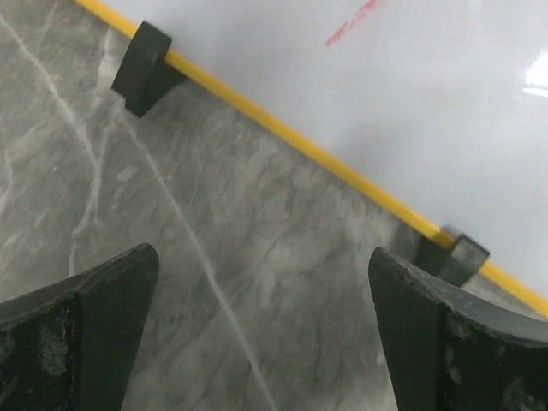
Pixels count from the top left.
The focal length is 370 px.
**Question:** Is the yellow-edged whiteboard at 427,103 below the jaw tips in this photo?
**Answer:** no

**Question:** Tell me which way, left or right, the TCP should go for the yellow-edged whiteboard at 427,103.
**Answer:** right

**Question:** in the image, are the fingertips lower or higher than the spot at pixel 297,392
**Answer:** higher

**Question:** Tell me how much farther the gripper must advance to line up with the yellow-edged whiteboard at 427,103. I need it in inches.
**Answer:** 1.4

